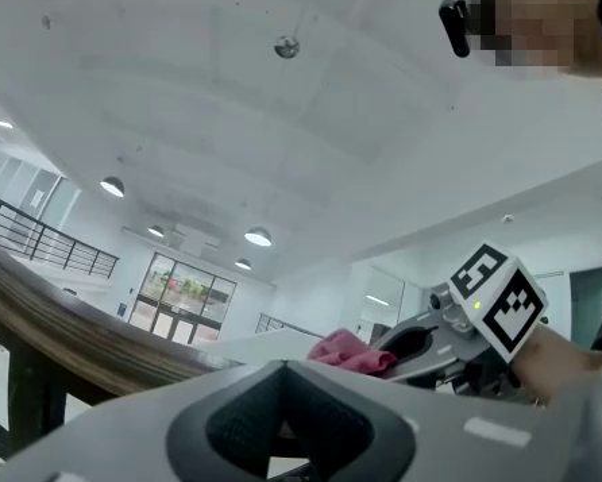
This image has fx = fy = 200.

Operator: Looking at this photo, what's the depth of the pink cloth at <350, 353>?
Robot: approx. 0.17 m
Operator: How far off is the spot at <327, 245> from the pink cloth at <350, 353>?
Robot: approx. 3.11 m
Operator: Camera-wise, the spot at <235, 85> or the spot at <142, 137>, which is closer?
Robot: the spot at <235, 85>
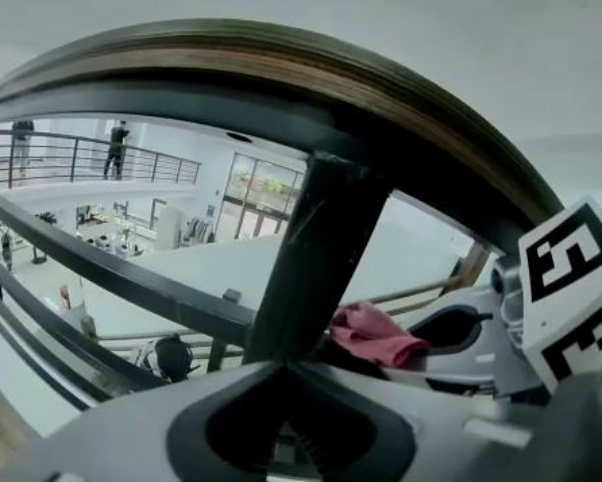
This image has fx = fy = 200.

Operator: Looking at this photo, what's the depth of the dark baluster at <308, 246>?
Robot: approx. 0.13 m
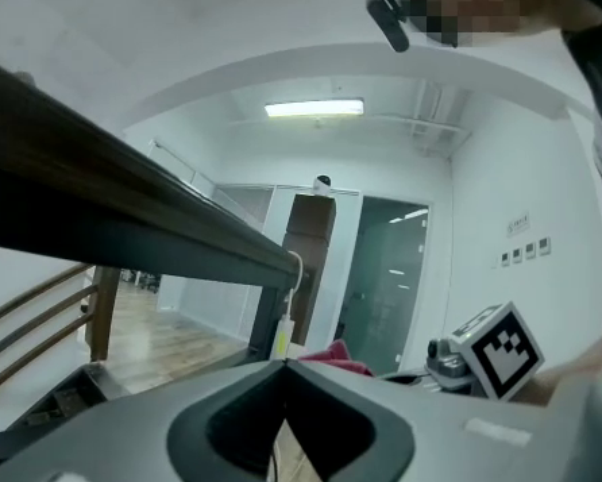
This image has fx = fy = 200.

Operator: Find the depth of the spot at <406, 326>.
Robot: approx. 2.03 m
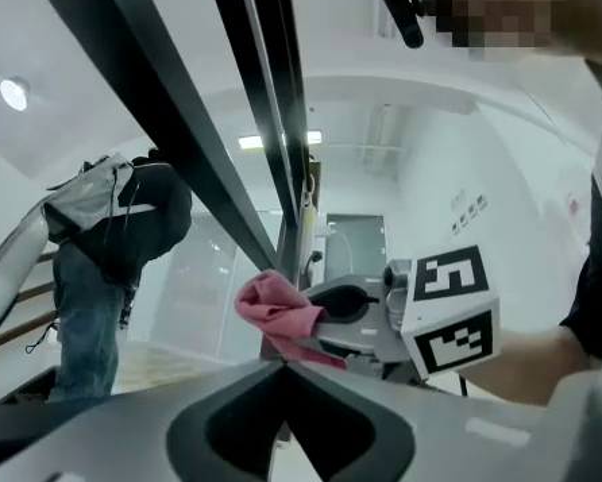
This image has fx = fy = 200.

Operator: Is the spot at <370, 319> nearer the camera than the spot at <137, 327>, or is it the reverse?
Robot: the spot at <370, 319>
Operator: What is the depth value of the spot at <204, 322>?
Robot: approx. 2.32 m
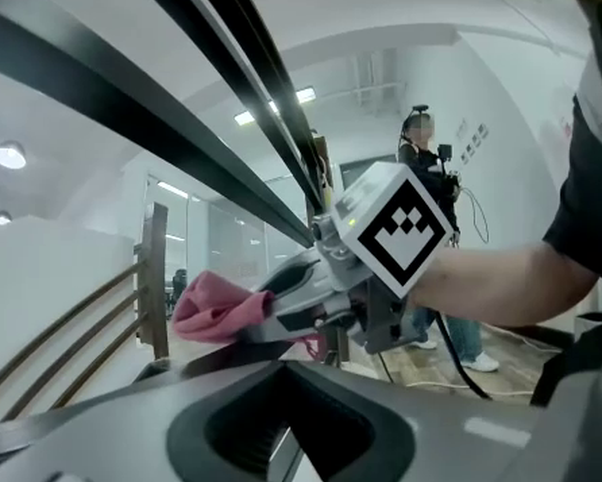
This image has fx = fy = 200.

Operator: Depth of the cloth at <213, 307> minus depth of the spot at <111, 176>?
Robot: approx. -1.58 m
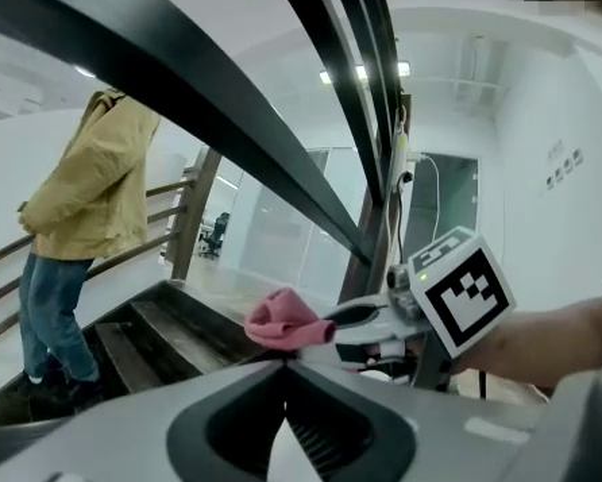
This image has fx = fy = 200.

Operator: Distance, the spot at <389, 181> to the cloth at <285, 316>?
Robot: approx. 0.53 m
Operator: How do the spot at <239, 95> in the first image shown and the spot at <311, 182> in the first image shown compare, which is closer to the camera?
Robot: the spot at <239, 95> in the first image shown
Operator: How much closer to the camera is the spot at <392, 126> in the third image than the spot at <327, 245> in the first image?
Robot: 0.77 m
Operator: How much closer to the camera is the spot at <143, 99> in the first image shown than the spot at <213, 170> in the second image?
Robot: 4.10 m
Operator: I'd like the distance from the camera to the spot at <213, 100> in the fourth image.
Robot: approx. 1.36 m
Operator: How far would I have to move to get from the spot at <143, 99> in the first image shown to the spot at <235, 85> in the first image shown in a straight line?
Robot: approx. 1.60 m
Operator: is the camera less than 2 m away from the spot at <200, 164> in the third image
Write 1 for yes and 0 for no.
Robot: 0
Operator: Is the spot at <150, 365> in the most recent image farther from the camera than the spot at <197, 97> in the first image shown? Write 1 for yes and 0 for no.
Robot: 0
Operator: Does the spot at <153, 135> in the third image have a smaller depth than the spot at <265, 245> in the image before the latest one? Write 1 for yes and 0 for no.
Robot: 1
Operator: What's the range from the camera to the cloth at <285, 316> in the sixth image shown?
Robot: approx. 0.18 m
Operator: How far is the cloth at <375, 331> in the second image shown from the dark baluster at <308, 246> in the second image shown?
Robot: approx. 0.09 m
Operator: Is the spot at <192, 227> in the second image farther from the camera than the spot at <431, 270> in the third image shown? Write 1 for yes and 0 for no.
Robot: 1
